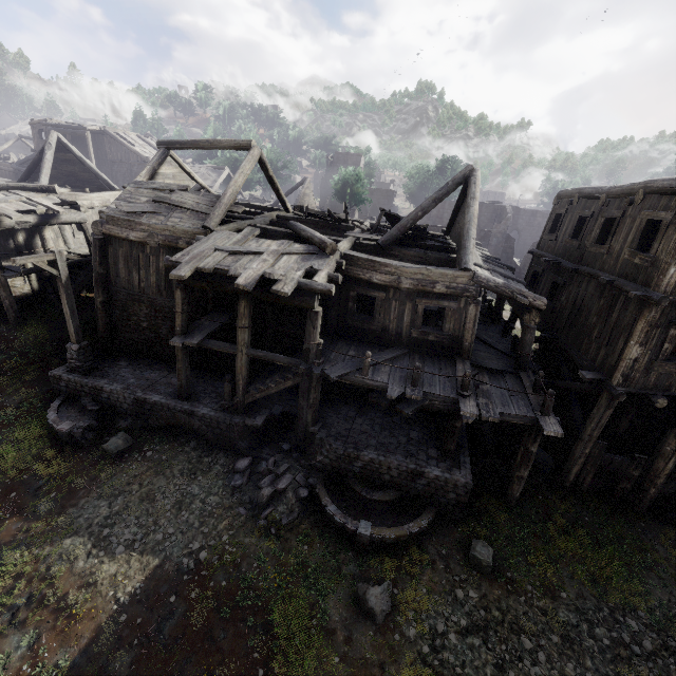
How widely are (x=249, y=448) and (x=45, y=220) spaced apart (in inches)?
599

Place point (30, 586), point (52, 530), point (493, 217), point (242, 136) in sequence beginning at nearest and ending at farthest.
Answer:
1. point (30, 586)
2. point (52, 530)
3. point (493, 217)
4. point (242, 136)

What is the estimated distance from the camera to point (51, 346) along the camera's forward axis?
16.0 m

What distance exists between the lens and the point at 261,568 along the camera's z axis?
9234 mm

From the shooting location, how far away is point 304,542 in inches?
386

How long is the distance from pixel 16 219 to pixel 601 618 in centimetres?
2473

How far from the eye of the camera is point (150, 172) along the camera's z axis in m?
15.0

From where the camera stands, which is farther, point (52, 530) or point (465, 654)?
point (52, 530)

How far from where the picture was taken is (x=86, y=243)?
20.7 meters

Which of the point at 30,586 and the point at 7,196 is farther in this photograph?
the point at 7,196

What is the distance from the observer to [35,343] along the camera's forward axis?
15.8 m

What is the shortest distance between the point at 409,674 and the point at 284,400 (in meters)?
8.39

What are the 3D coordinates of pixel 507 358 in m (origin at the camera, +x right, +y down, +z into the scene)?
(6.42, 0.78, 12.80)

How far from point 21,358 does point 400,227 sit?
17.6 metres

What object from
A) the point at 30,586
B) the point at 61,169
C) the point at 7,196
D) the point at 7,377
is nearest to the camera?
the point at 30,586

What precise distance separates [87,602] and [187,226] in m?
11.5

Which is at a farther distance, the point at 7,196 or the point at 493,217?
the point at 493,217

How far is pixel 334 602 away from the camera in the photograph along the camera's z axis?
8680 millimetres

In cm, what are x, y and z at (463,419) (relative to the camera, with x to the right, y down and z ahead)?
(355, 232, 959)

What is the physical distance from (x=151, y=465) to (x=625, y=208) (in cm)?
1806

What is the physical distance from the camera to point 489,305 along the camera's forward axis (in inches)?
663

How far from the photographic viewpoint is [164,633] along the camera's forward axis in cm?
805

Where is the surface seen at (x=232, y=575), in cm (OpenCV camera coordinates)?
(-283, 637, 909)
